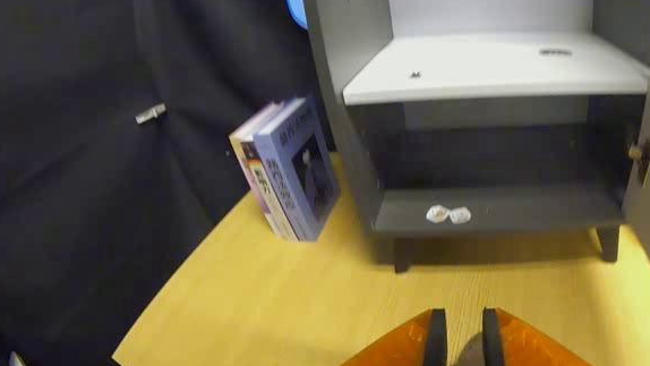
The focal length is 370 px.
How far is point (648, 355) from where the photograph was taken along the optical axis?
0.908 ft

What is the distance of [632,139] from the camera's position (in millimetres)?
325

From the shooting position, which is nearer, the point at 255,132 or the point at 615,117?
the point at 615,117

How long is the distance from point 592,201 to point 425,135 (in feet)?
1.119

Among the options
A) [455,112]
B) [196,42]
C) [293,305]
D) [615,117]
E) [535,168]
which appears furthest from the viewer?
[196,42]

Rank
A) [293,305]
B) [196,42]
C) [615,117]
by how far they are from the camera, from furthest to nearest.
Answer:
1. [196,42]
2. [293,305]
3. [615,117]

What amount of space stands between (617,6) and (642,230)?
1.156 ft

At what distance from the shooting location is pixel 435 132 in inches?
26.01

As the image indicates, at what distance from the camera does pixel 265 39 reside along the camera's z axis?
32.24 inches

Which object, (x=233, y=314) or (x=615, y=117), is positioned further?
(x=233, y=314)

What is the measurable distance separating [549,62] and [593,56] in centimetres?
7.7

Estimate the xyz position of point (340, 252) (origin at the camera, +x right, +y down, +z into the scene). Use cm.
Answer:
(2.1, 13.4, 63.2)

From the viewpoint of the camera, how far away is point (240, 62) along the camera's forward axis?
871mm

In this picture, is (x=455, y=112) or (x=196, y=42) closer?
(x=455, y=112)

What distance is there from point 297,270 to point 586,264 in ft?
1.519

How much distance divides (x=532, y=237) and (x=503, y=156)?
0.159 m

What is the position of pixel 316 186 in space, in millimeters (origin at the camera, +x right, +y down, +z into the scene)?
(-17, 7, 696)

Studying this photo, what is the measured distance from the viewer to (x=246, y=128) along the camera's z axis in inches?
23.80

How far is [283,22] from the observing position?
778 millimetres

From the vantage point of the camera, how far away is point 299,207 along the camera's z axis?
0.644 metres

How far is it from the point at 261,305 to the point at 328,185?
0.301 meters

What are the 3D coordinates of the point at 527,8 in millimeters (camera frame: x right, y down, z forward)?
(307, -333, 477)

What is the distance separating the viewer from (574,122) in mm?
557
